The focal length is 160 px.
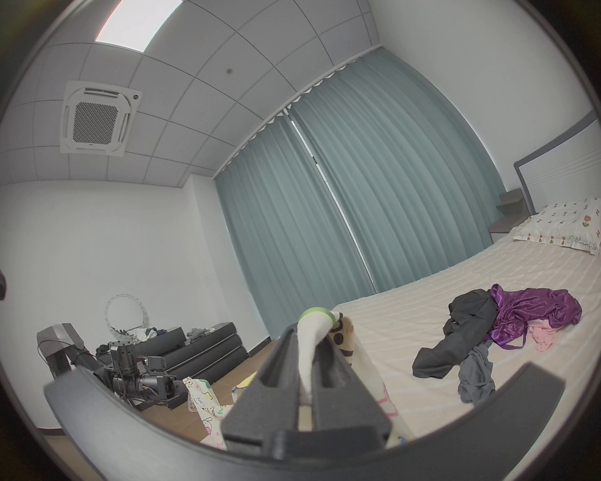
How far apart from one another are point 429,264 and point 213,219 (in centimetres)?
281.7

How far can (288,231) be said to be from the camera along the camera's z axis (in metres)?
1.94

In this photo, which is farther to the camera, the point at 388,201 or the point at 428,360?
the point at 388,201

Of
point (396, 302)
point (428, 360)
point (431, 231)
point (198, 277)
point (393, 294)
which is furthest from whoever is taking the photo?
point (198, 277)

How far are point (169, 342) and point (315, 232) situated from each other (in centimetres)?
197.1

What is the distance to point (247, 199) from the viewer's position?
225.7 cm

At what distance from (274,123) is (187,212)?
195.1 centimetres

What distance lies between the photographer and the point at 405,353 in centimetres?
47.9

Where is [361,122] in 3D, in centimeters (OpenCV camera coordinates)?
(64.7, -124.9, 141.8)

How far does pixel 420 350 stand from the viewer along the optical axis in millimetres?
444

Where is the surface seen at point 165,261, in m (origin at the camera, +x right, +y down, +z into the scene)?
(-1.847, 0.276, 1.812)

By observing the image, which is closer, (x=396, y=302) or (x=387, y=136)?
(x=396, y=302)

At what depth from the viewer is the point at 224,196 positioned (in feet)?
8.30

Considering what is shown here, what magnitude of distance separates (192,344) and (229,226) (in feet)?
5.77

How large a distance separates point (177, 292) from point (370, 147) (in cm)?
287.2

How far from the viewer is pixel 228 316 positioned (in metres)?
1.95

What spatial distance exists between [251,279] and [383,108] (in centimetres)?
271.5

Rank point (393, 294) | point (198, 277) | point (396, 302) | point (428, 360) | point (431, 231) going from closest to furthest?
point (428, 360)
point (396, 302)
point (393, 294)
point (431, 231)
point (198, 277)

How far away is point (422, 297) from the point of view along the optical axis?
0.80 metres

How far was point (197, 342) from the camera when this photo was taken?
143.7 cm

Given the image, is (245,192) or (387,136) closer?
(387,136)

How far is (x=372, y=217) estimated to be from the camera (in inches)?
57.96

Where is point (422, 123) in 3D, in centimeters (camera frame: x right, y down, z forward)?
(120.1, -115.1, 112.5)
